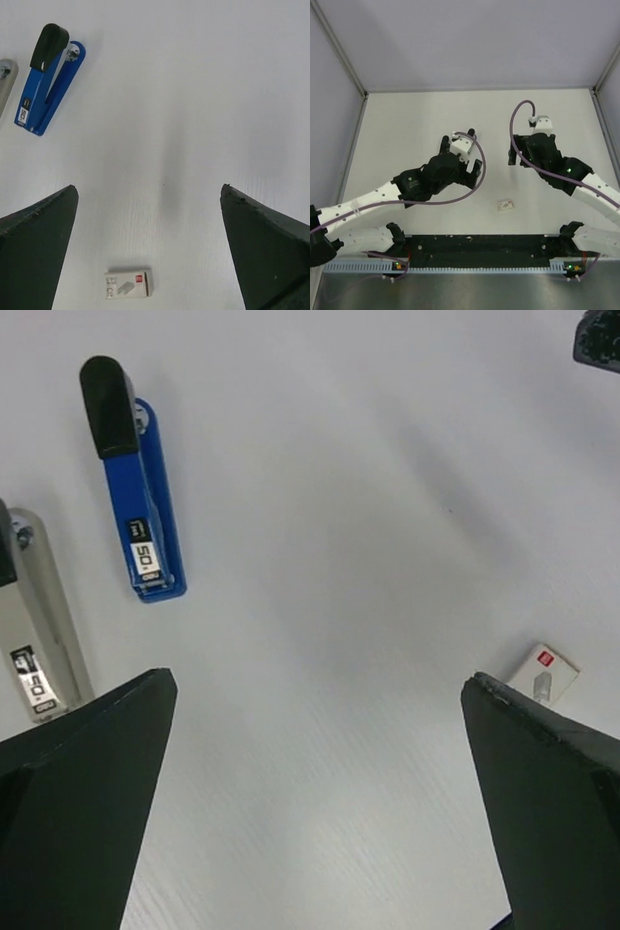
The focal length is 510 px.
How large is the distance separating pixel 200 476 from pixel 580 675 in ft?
0.987

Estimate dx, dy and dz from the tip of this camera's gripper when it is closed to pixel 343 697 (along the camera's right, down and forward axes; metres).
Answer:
(0.021, 0.032, 0.187)

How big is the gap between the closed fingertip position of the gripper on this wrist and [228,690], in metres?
0.196

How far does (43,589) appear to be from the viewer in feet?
1.067

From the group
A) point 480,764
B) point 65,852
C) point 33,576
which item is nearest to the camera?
point 65,852

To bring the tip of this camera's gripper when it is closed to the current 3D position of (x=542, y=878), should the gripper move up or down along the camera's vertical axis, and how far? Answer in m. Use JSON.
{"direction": "down", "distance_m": 0.031}

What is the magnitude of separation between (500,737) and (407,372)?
34.6 cm

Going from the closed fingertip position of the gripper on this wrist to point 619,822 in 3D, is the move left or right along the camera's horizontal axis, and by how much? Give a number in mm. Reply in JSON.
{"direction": "right", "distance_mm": 43}

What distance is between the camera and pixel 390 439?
1.228 feet

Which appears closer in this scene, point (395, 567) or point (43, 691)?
point (43, 691)

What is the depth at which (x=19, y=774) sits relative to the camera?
0.247 ft

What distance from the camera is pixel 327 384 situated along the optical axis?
38.2 centimetres

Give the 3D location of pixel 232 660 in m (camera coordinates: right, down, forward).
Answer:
(-0.051, 0.027, 0.339)

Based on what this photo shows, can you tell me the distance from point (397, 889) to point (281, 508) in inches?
10.39

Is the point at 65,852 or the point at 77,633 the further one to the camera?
the point at 77,633

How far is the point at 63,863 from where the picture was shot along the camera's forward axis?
88 millimetres

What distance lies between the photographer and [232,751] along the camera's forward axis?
0.327 m

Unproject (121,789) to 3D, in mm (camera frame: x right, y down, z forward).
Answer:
(-42, 38, 112)

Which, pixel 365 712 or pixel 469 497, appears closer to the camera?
pixel 365 712

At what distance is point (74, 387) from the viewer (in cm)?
37.5

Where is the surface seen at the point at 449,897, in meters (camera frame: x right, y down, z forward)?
(0.087, 0.175, 0.314)

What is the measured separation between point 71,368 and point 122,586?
0.583 ft

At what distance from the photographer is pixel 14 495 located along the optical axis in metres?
0.357

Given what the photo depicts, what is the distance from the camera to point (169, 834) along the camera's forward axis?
316mm

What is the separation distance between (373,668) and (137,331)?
0.313 m

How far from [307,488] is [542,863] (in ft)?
1.008

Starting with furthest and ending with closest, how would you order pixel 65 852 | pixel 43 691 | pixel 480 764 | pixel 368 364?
pixel 368 364 → pixel 43 691 → pixel 480 764 → pixel 65 852
